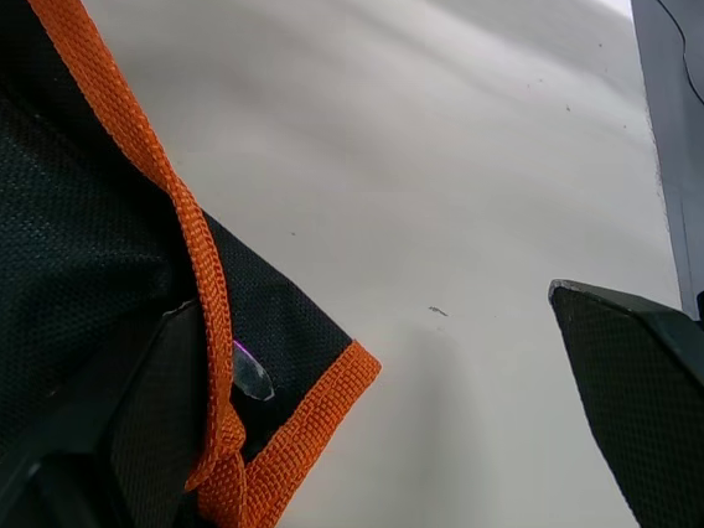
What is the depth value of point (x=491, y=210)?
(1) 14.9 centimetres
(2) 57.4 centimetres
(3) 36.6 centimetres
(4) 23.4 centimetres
1
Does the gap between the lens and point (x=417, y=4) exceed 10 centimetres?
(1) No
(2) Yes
2
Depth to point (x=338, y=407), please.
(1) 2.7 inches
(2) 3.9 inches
2
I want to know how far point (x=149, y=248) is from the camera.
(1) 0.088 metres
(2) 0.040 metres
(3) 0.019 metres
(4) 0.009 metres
1
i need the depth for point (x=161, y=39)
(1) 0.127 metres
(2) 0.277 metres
1
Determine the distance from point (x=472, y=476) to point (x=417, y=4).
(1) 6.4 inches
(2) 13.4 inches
1
